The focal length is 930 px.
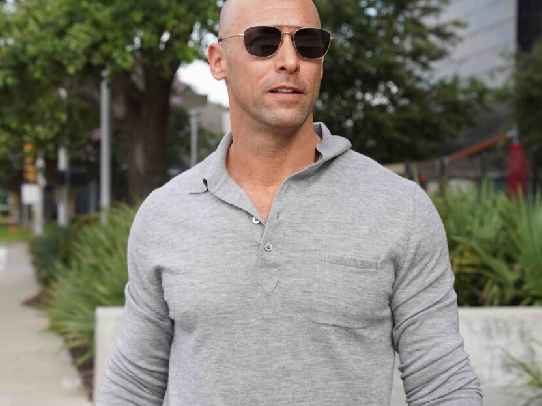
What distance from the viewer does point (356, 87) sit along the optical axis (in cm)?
2632

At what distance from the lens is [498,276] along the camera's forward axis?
7061mm

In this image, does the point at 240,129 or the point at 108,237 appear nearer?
the point at 240,129

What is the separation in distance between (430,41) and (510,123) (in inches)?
383

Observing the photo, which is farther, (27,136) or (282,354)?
(27,136)

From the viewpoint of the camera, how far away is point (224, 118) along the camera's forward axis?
13.8m

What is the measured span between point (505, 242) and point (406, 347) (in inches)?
227

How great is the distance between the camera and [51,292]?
10130mm

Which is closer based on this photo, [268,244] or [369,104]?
[268,244]

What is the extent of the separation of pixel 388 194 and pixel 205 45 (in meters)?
9.72

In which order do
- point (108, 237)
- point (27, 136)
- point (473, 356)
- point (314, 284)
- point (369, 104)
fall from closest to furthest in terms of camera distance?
1. point (314, 284)
2. point (473, 356)
3. point (108, 237)
4. point (27, 136)
5. point (369, 104)

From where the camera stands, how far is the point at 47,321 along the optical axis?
38.0 feet

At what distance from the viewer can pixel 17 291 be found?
53.8ft

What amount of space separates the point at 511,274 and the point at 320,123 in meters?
5.18

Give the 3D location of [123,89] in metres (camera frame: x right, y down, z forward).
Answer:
(-2.19, -1.69, 13.72)

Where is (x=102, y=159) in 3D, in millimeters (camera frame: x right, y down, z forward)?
(-2825, -738, 15492)

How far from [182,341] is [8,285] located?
16546 mm

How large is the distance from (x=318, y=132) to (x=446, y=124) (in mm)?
26729

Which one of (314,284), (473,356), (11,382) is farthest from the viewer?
(11,382)

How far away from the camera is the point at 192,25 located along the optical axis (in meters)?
11.0

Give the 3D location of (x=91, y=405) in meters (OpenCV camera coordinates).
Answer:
(-1.34, 1.51, 6.91)

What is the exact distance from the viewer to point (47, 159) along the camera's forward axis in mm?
25719

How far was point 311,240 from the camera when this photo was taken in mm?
1792
